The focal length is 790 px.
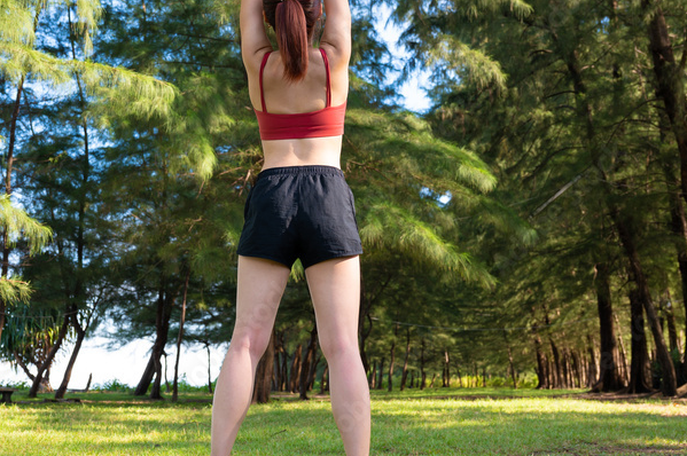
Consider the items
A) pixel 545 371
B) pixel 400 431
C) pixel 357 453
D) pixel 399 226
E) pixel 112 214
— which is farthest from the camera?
pixel 545 371

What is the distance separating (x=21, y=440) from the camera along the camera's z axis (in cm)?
587

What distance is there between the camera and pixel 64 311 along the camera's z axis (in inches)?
771

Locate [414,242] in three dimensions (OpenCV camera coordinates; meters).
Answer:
(0.98, 0.19, 11.16)

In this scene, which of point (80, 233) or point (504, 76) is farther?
point (80, 233)

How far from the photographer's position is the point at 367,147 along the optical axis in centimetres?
1182

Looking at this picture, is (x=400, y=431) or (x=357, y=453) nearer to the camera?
(x=357, y=453)

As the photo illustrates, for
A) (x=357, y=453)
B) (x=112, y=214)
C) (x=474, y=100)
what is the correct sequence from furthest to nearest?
(x=474, y=100)
(x=112, y=214)
(x=357, y=453)

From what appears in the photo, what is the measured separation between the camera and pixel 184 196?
43.5ft

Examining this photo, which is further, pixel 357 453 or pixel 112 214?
pixel 112 214

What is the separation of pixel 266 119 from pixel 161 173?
32.1 feet

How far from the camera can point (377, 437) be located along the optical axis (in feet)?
22.7

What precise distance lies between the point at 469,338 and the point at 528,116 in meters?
22.3

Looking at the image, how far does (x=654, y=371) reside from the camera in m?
27.1

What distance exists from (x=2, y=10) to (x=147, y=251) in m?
7.33

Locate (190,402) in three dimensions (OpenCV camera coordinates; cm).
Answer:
(-335, 382, 1727)

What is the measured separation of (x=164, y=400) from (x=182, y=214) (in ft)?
24.5

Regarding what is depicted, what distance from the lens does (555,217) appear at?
52.9 feet

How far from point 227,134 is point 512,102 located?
6538mm

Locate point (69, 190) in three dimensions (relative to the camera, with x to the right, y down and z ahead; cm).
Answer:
(-656, -89, 1848)

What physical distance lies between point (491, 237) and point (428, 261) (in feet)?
12.5

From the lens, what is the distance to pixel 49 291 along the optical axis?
1758 centimetres

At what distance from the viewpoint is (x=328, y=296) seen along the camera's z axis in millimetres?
2816
